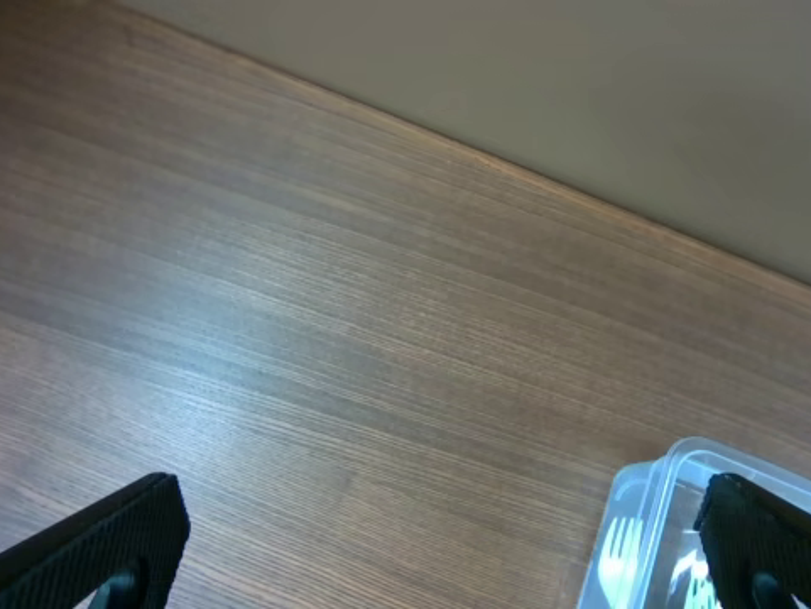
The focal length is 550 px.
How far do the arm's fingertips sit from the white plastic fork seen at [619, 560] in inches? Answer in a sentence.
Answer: The white plastic fork seen at [619, 560] lies roughly 13.7 inches from the fingertips.
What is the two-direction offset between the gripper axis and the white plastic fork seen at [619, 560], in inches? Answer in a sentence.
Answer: The sideways and vertical offset from the gripper's axis to the white plastic fork seen at [619, 560] is 4.8 inches to the right and 10.3 inches down.
